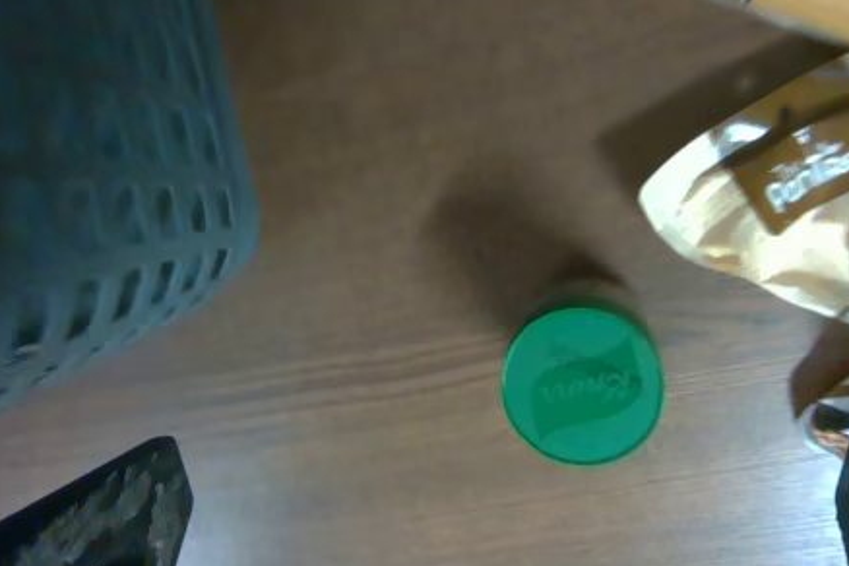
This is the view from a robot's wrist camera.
From the end effector fingertips to the green-lidded jar it is 15.8 cm.
